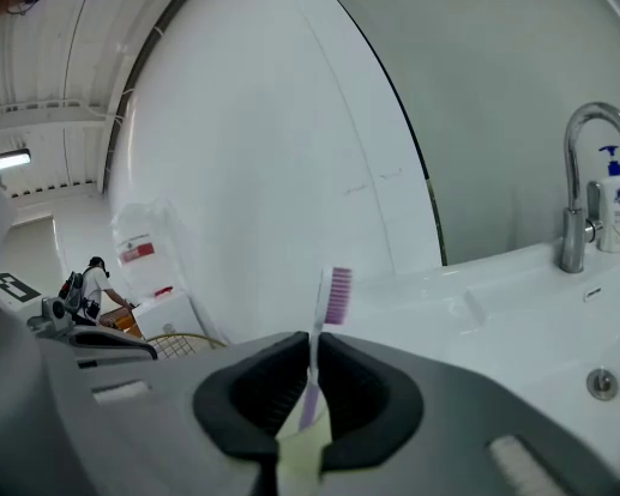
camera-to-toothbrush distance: 103 millimeters.
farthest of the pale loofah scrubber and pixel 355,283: Pale loofah scrubber not found.
